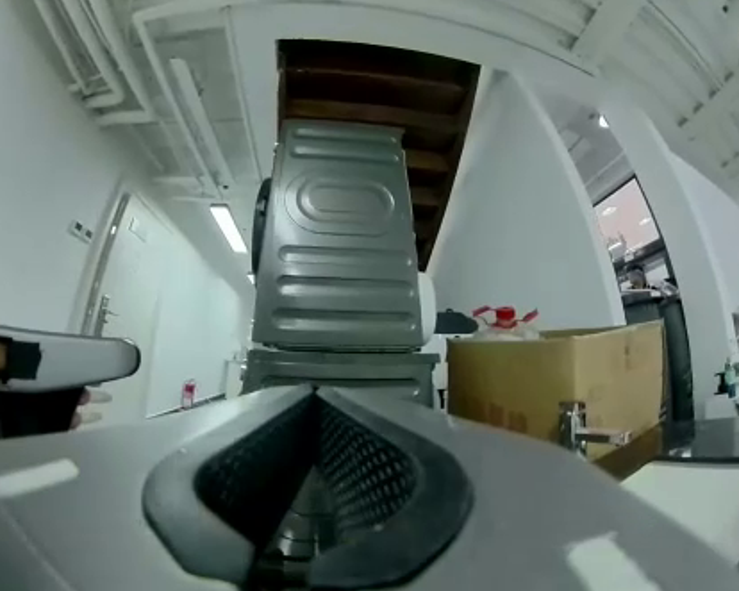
Looking through the camera, point <304, 375> is about 2.2ft away.
The camera depth at point <548, 252> is 3.9ft.
How much farther point <175, 218> is than point <297, 77> from the camera: 3.6ft.
Point <174, 186> has a depth from the camera of 6.7ft.
From the viewpoint of this photo, point <102, 295> is 4.5ft away.
The distance from the camera to point <281, 68> is 3.7ft.
